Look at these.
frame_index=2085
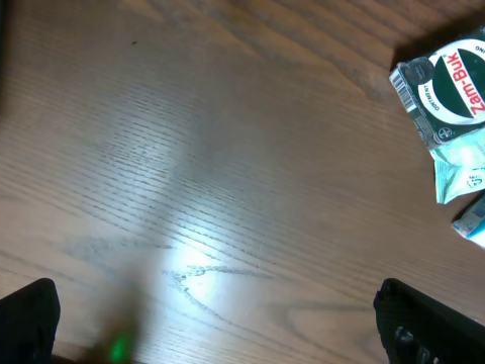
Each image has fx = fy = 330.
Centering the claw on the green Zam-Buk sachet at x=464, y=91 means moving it 165mm right and 32mm up.
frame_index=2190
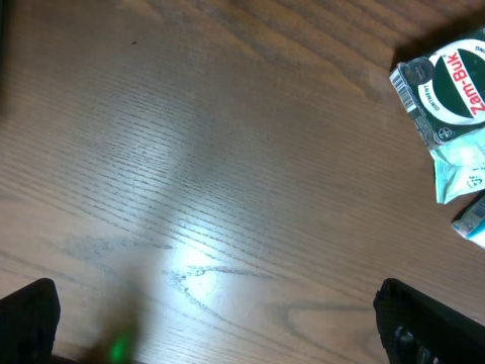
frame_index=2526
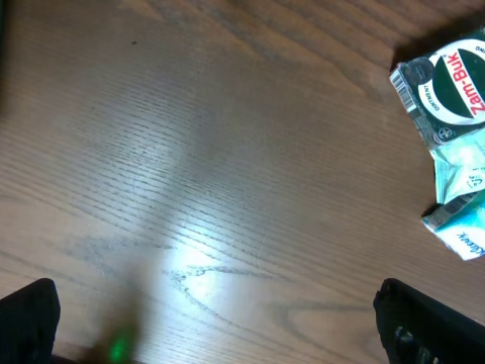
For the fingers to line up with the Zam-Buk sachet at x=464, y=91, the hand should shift 165mm right.
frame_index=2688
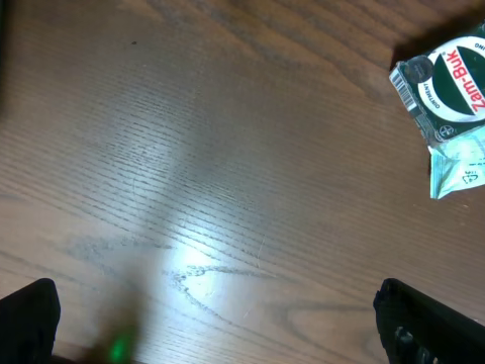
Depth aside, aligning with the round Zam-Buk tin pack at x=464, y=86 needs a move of 166mm right and 35mm up.
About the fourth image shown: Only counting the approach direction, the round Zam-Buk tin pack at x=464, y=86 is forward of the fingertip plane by 150mm.
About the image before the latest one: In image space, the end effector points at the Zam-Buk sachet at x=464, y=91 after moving up.
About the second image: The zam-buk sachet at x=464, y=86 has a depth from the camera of 213mm.
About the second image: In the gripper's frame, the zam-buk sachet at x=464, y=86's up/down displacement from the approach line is 35mm up.
